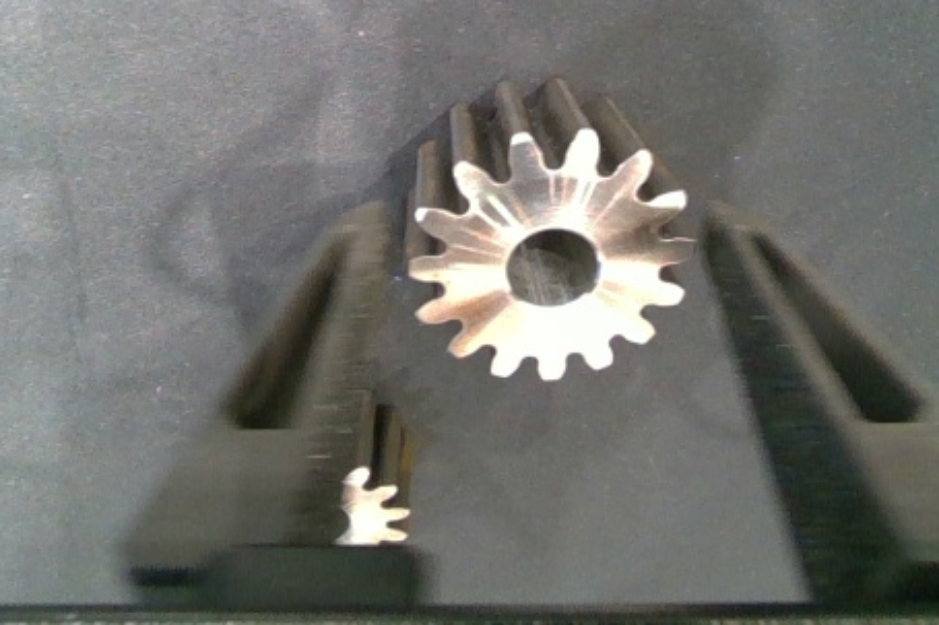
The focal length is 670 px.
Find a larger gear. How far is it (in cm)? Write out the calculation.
Location: (570, 205)
Edge pixels: (409, 264), (691, 245)
Size in pixels = √((691 - 409)² + (264 - 245)²) = 283 px
True size ≈ 4.5 cm
Distance = focal length · true size / size in pixels = 670 · 4.5 / 283 = 10.7 cm
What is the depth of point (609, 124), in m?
0.119
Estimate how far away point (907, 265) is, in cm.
15.8
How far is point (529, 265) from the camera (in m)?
0.111
